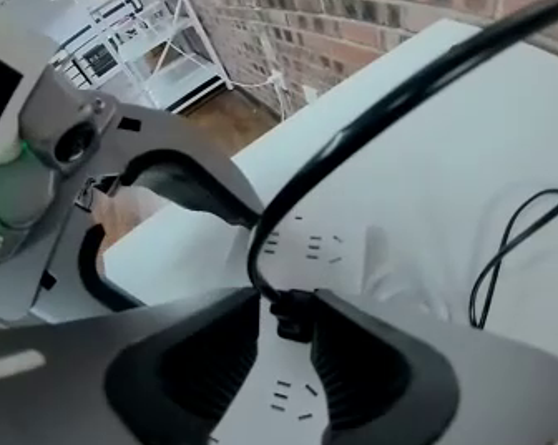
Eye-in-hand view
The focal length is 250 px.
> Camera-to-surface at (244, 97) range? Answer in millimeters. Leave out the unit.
1694
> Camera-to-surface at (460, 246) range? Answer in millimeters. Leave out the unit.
155
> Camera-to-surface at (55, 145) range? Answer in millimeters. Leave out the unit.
64
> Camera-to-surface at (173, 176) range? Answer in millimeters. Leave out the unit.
135
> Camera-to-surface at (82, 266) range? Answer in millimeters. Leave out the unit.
91
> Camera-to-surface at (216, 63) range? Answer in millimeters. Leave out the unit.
1606
